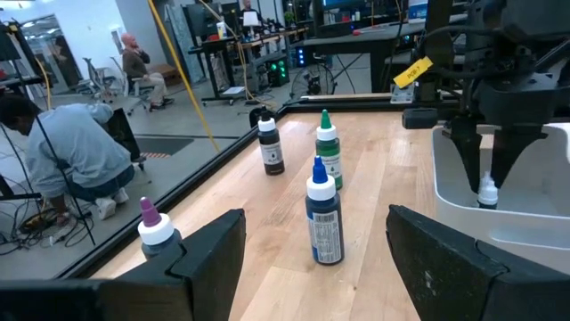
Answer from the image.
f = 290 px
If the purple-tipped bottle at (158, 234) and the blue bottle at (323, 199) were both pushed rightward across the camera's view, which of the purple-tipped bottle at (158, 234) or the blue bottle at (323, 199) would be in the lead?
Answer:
The blue bottle.
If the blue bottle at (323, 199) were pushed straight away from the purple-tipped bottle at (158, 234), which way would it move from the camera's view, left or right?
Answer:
Right.
